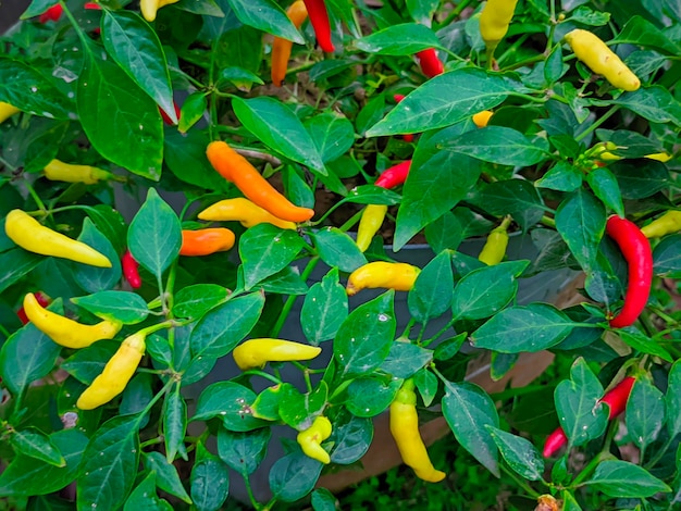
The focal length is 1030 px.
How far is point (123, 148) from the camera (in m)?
0.54
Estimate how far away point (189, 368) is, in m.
0.51
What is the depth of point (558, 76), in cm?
54.1
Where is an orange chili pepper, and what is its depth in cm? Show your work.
Pixel: (254, 183)
Endpoints: (208, 147), (305, 221)
Apparent size = √((305 - 208)² + (221 - 147)²) = 122 px
Real size ≈ 6.9 cm
Depth = focal length · real size / apparent size = 1030 · 6.9 / 122 = 58.3 cm
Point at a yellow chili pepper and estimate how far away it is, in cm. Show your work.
Pixel: (49, 240)
Endpoints: (4, 222), (110, 265)
Apparent size = √((110 - 4)² + (265 - 222)²) = 114 px
Real size ≈ 6.2 cm
Depth = focal length · real size / apparent size = 1030 · 6.2 / 114 = 56.0 cm
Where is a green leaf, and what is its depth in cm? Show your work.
Pixel: (445, 101)
Endpoints: (367, 132), (510, 79)
Apparent size = √((510 - 367)² + (132 - 79)²) = 153 px
Real size ≈ 7.7 cm
Depth = focal length · real size / apparent size = 1030 · 7.7 / 153 = 51.8 cm
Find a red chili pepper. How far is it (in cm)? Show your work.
Pixel: (635, 268)
Endpoints: (628, 220), (634, 321)
Apparent size = √((634 - 628)² + (321 - 220)²) = 101 px
Real size ≈ 5.5 cm
Depth = focal length · real size / apparent size = 1030 · 5.5 / 101 = 56.1 cm
